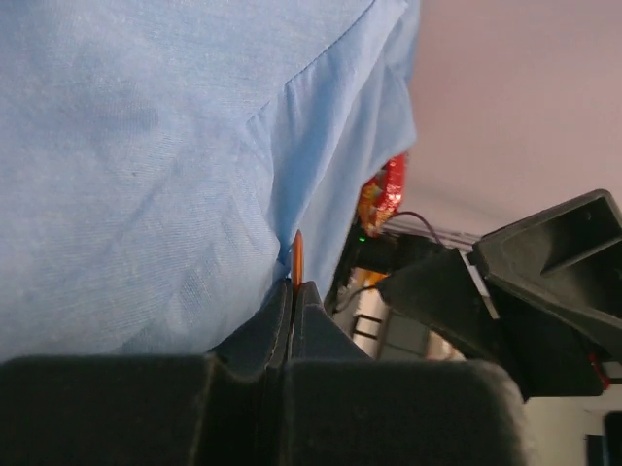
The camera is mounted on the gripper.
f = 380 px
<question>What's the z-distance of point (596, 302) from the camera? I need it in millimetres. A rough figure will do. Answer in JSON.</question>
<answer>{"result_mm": 175}</answer>
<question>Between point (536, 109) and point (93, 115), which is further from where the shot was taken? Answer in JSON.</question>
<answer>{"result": "point (536, 109)"}</answer>
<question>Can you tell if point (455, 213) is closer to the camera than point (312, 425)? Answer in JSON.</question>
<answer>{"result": false}</answer>
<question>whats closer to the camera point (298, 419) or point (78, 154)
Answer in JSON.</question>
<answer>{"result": "point (298, 419)"}</answer>
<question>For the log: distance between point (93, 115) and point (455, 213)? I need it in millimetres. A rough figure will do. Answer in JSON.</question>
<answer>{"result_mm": 915}</answer>
